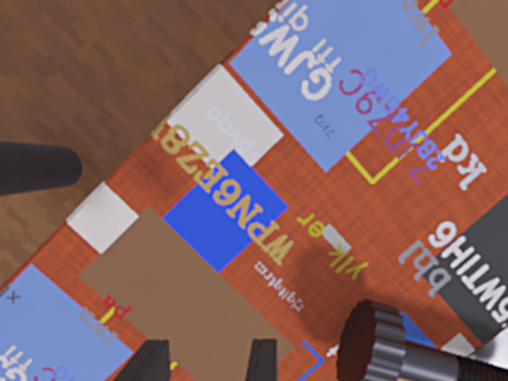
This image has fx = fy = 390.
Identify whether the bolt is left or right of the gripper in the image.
right
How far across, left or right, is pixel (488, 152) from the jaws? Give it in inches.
4.1 inches right
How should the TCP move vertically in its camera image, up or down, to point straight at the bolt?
down
